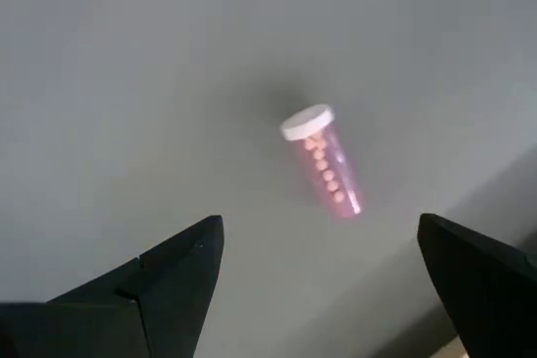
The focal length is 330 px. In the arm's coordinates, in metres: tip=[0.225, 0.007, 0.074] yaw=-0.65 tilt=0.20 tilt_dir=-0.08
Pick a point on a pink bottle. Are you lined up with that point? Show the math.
Pink bottle: at (323, 160)
Where the gripper would land: (295, 177)
Offset right in the image ≈ 0.014 m
Offset up in the image ≈ 0.011 m
Image right, in the arm's axes = (cos(yaw), sin(yaw)) = (cos(-0.65), sin(-0.65)) = (0.796, -0.605)
Image up, in the arm's axes = (-sin(yaw), cos(yaw)) = (0.605, 0.796)
Move = offset right × image right + offset up × image up = 0.014 × (0.796, -0.605) + 0.011 × (0.605, 0.796) = (0.018, 0.000) m
Target = tip + move = (0.225, 0.007) + (0.018, 0.000) = (0.243, 0.007) m
Distance to move = √(0.018² + 0.000²) = 0.018 m
Lined up (within 0.02 m)? 0.018 < 0.02, so yes
